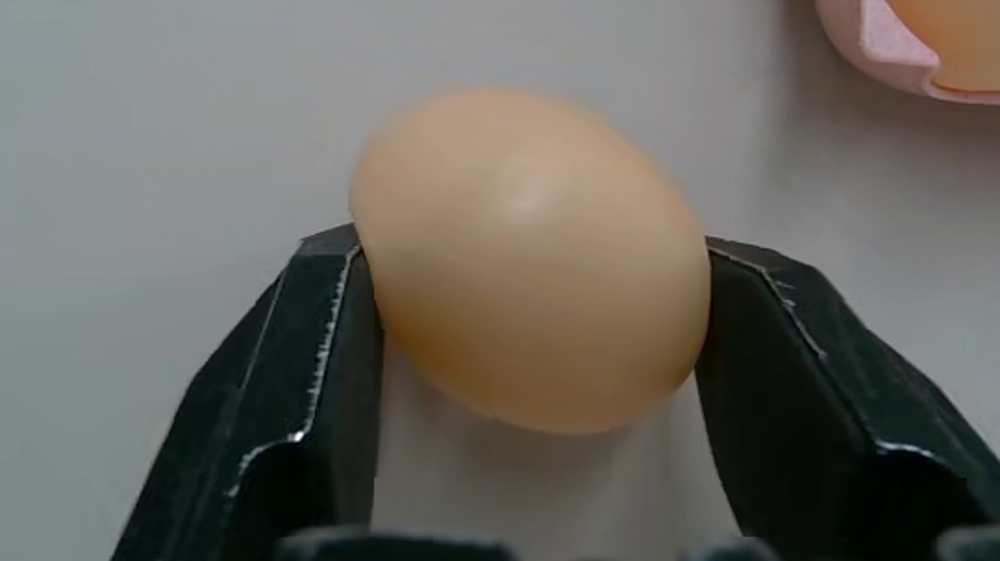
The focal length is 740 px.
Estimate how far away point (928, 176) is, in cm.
11.1
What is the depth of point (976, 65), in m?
0.099
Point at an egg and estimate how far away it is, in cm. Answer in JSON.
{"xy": [539, 265], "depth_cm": 7.6}
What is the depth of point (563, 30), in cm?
11.1
